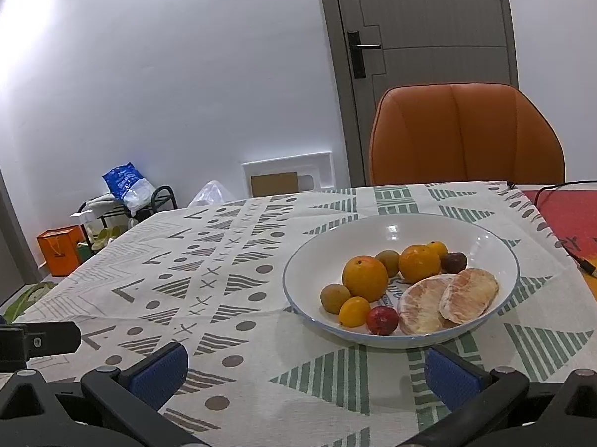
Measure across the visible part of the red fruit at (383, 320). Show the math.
Physical size ≈ 2.6 cm
Endpoints: (366, 320), (399, 320)
Apparent size = 399 − 366 = 33 px
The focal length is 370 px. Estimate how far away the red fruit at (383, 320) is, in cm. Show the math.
Distance = focal length × physical size ÷ apparent size = 370 × 2.6 ÷ 33 = 29.2 cm
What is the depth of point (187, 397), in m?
0.263
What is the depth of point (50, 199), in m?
2.214
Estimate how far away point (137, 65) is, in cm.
170.6
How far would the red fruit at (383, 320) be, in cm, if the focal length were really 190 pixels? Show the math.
Distance = focal length × physical size ÷ apparent size = 190 × 2.6 ÷ 33 = 15.0 cm
